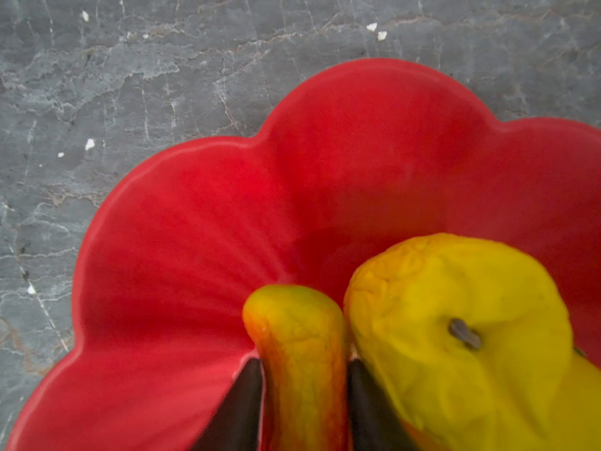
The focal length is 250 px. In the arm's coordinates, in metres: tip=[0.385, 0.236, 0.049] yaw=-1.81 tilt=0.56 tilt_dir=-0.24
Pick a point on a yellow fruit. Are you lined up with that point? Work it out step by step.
Yellow fruit: at (294, 321)
Where the gripper would land: (307, 366)
Offset right in the picture: about -0.004 m
Offset up in the picture: about 0.021 m
Picture right, in the arm's axes = (cos(yaw), sin(yaw)) = (cos(-1.81), sin(-1.81)) = (-0.237, -0.972)
Picture up, in the arm's axes = (-sin(yaw), cos(yaw)) = (0.972, -0.237)
Move = offset right * picture right + offset up * picture up = -0.004 * (-0.237, -0.972) + 0.021 * (0.972, -0.237) = (0.021, -0.001) m
Goal = tip + move = (0.385, 0.236) + (0.021, -0.001) = (0.406, 0.235) m
Length of the move = sqrt(0.021^2 + (-0.001)^2) = 0.021 m
Lined up (within 0.02 m)? 0.021 >= 0.02, so no
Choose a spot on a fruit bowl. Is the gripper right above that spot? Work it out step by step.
Fruit bowl: at (381, 158)
Where the gripper would land: (307, 366)
Offset right in the picture: about 0.031 m
Offset up in the picture: about 0.075 m
Picture right, in the arm's axes = (cos(yaw), sin(yaw)) = (cos(-1.81), sin(-1.81)) = (-0.237, -0.972)
Picture up, in the arm's axes = (-sin(yaw), cos(yaw)) = (0.972, -0.237)
Move = offset right * picture right + offset up * picture up = 0.031 * (-0.237, -0.972) + 0.075 * (0.972, -0.237) = (0.066, -0.048) m
Goal = tip + move = (0.385, 0.236) + (0.066, -0.048) = (0.451, 0.188) m
Length of the move = sqrt(0.066^2 + (-0.048)^2) = 0.082 m
Lined up (within 0.02 m)? 0.082 >= 0.02, so no
